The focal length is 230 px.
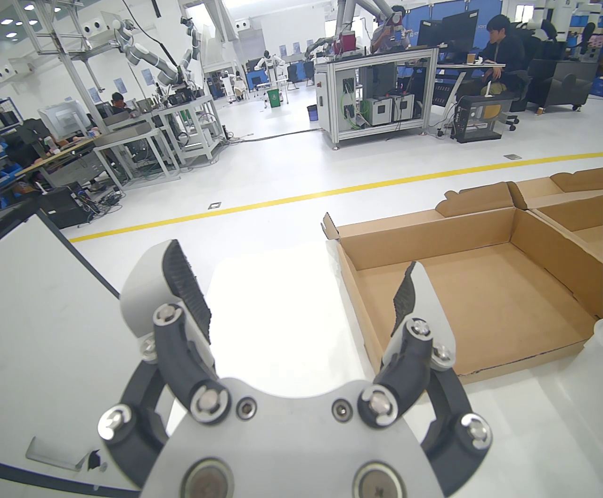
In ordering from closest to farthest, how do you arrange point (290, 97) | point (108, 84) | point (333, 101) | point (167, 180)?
point (333, 101)
point (167, 180)
point (108, 84)
point (290, 97)

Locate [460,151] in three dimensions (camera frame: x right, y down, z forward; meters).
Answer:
(1.754, -1.054, 2.284)

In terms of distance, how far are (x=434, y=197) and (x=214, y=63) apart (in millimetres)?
6951

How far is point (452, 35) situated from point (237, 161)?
2.948 m

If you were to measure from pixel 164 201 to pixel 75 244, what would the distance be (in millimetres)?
993

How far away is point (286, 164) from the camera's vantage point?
2.783 m

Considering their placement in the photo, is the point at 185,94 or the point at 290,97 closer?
the point at 185,94

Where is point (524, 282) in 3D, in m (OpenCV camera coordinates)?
(0.349, 0.047, 0.320)

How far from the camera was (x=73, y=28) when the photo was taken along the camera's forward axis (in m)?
2.896

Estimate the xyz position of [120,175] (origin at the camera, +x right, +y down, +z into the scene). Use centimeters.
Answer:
(-282.8, -124.1, 355.0)

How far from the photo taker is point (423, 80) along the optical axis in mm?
2650

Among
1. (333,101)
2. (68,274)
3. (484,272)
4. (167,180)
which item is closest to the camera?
(484,272)

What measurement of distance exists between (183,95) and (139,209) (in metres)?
2.006

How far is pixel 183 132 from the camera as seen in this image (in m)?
3.667

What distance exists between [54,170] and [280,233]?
341.5 cm

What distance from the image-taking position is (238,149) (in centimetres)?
369.8

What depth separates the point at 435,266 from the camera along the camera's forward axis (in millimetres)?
377

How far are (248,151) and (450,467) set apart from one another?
3916 millimetres

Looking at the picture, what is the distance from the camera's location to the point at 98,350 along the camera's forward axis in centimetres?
47.2

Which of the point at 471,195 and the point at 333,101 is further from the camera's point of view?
the point at 333,101

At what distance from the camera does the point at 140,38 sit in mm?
3493

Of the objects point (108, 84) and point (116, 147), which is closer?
point (116, 147)

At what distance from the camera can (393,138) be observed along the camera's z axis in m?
2.810
